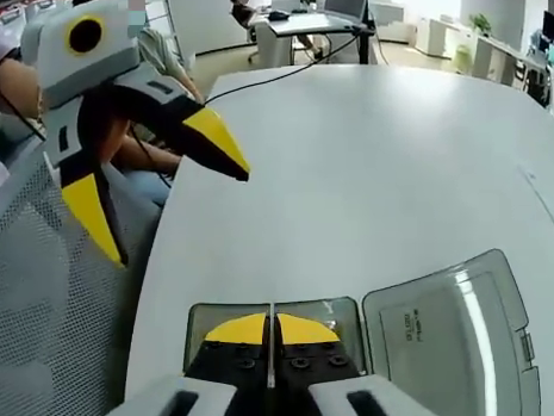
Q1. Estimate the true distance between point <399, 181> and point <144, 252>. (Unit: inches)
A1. ~12.6in

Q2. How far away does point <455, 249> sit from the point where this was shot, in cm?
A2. ~21.7cm

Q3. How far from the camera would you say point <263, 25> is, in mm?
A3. ~1720mm

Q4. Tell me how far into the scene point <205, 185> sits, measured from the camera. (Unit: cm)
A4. ~31.6cm

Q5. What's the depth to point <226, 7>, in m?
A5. ~3.253m

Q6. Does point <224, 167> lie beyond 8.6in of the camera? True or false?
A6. false

